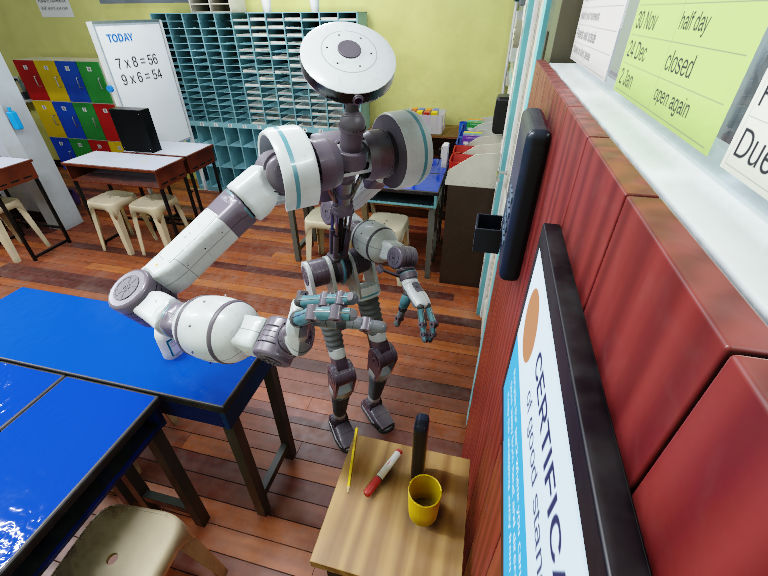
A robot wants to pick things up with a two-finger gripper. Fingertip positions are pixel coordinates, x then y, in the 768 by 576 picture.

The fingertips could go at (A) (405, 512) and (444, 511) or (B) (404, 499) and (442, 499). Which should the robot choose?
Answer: A

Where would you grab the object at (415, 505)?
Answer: [[401, 507], [445, 514]]

